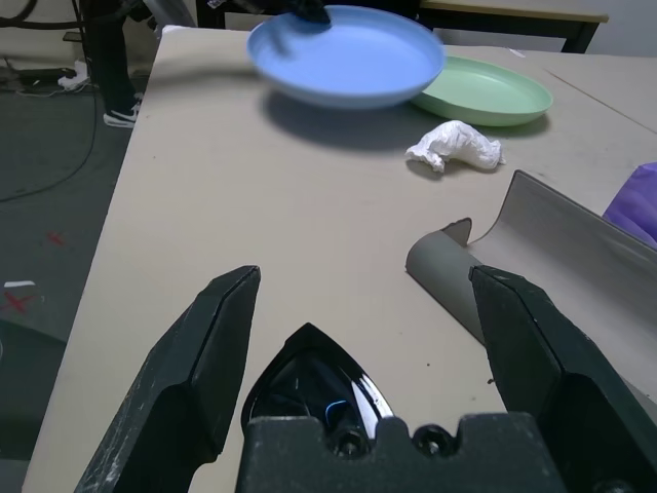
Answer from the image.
How much farther away does pixel (x=509, y=109) sit than pixel (x=238, y=439)?
roughly 31 cm
Need the farther of pixel (x=23, y=319) and pixel (x=518, y=180) from the camera.
pixel (x=23, y=319)
depth check: pixel (x=425, y=317) beyond pixel (x=518, y=343)?
yes
Measure how far pixel (x=238, y=439) and pixel (x=425, y=317) are from each other.
roughly 12 cm
what's the real distance pixel (x=177, y=234) to pixel (x=23, y=319)
roughly 121 cm
Can you tell how far pixel (x=177, y=234) is from the camera?
roughly 25 cm
